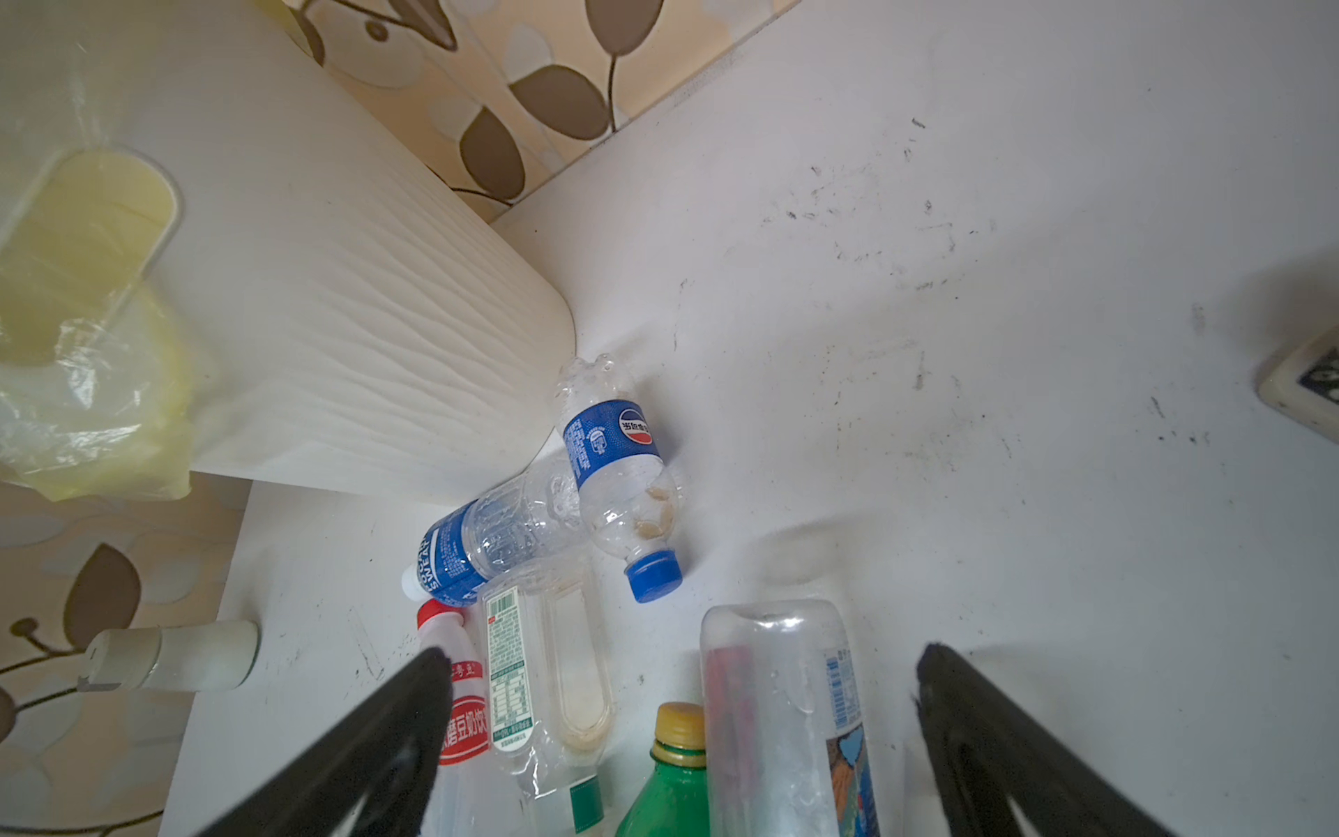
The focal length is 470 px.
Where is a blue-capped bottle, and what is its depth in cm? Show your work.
Location: (625, 486)
Endpoints: (570, 361), (666, 593)
Span in the image = sqrt((666 - 570)^2 + (593 - 361)^2) = 251 px
True span ≈ 15.8 cm
Distance = focal length * true span / span in the image = 470 * 15.8 / 251 = 29.6 cm
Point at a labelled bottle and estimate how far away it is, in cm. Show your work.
Location: (523, 521)
Endpoints: (471, 501), (509, 568)
Span in the image = sqrt((509 - 471)^2 + (568 - 501)^2) = 77 px
True span ≈ 5.2 cm
Distance = focal length * true span / span in the image = 470 * 5.2 / 77 = 31.7 cm
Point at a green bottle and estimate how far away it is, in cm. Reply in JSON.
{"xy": [667, 809], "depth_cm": 21.9}
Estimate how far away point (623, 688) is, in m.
0.293
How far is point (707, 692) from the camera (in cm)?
21.5
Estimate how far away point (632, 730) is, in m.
0.282
